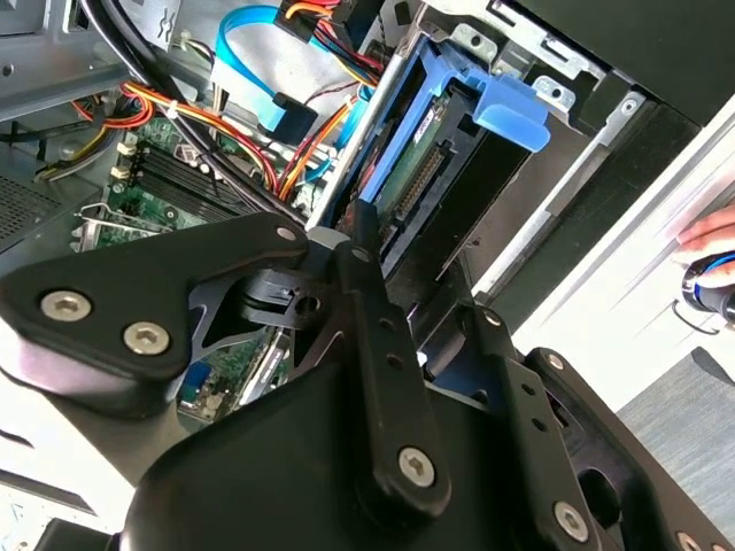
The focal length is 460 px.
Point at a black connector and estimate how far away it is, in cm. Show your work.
Pixel: (296, 121)
Edges: (278, 140), (298, 101)
Size in pixels = √((298 − 278)² + (140 − 101)²) = 44 px
Actual size ≈ 1.4 cm
Distance = focal length × actual size / size in pixels = 460 × 1.4 / 44 = 14.6 cm
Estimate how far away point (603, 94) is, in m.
0.158
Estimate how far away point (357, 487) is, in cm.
6.3
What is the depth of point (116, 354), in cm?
6.2
